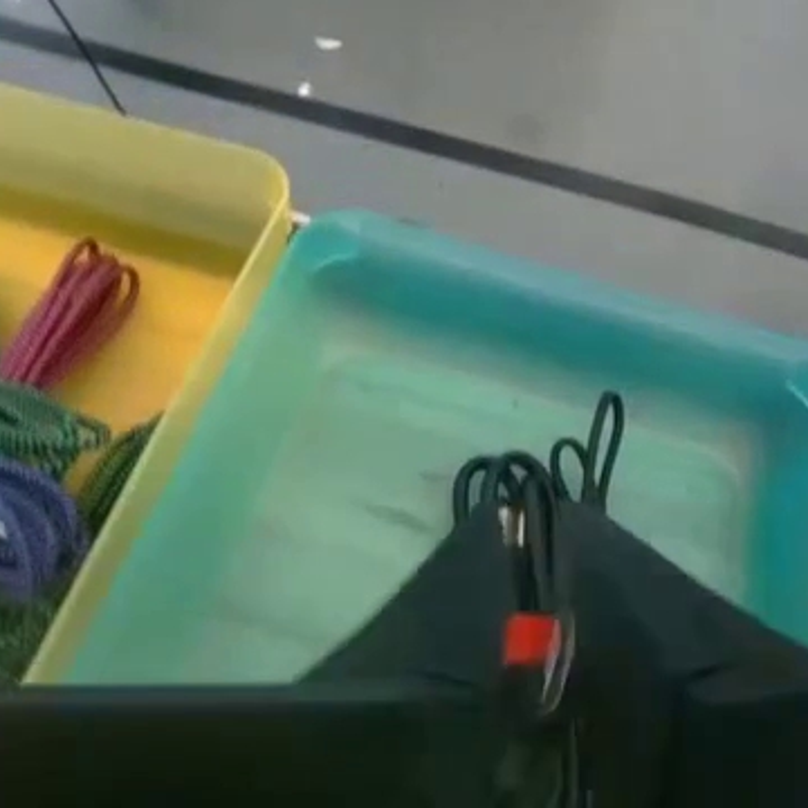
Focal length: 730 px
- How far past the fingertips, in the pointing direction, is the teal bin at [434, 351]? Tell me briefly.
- Around 18.2 cm forward.
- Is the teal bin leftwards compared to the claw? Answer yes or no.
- Yes.
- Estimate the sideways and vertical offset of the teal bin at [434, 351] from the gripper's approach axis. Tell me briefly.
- The gripper should go 2.3 cm left and 2.4 cm down.
